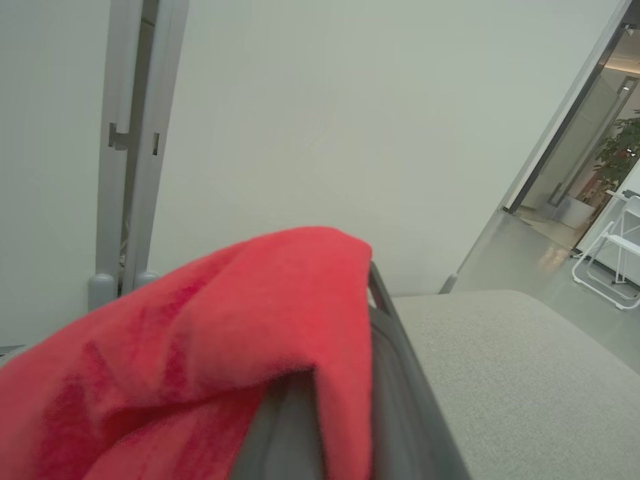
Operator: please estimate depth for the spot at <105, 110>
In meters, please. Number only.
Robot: 0.438
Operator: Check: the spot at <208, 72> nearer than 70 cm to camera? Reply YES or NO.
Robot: YES
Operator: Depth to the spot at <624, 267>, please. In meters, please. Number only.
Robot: 2.244
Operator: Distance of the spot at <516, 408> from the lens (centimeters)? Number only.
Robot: 39.1
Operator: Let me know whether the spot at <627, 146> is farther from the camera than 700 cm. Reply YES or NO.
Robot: NO
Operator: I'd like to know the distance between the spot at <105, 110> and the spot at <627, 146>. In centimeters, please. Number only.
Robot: 429.3
